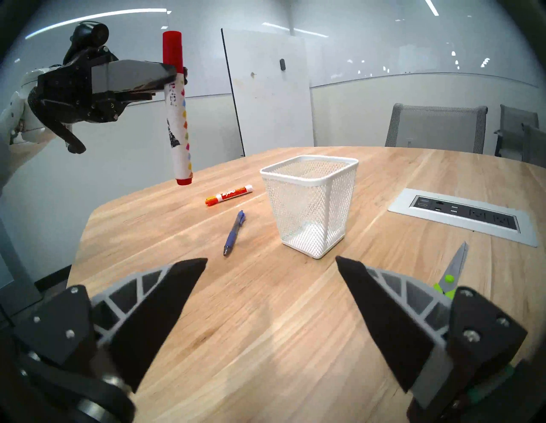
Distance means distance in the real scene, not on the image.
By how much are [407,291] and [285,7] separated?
354.1 cm

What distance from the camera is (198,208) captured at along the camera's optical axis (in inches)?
18.85

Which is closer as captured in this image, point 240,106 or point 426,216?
point 426,216

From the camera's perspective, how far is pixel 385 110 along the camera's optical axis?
221.3 centimetres

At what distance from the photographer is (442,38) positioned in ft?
4.834

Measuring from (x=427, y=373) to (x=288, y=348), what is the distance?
13.9 cm

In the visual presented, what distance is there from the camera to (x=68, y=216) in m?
1.429

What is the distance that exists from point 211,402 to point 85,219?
206.7cm

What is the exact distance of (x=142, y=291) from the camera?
0.071 m

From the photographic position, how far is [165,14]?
59.73 inches

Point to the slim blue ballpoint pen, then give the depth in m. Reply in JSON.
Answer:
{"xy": [234, 233], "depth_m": 0.329}

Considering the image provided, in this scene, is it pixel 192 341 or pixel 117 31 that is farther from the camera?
pixel 117 31

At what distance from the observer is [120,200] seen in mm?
652

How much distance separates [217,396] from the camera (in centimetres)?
13.0

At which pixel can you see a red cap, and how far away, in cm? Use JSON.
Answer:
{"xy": [173, 50], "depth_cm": 15.0}

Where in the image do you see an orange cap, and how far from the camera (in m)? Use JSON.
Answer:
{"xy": [212, 201], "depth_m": 0.479}

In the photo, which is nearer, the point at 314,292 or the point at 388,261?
the point at 314,292

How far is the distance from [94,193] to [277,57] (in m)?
2.281

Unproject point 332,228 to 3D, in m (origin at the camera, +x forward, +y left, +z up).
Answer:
(0.251, -0.076, -0.027)

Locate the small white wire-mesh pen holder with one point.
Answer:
[310,206]

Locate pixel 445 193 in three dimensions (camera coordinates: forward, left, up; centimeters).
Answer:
(36.9, -34.8, 2.4)
